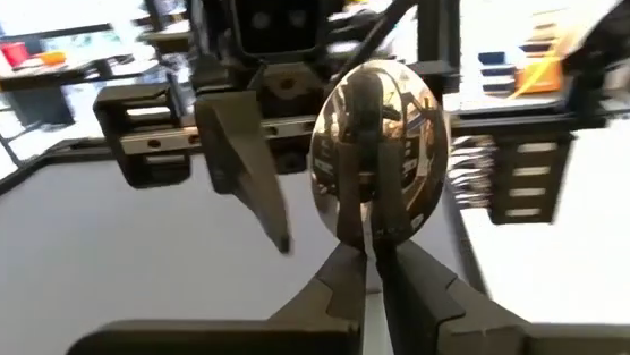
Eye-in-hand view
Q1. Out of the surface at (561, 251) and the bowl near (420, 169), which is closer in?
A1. bowl near (420, 169)

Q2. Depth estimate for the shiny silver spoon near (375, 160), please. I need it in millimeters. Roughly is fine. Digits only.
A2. 87

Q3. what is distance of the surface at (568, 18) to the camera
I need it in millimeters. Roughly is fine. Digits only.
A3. 2870

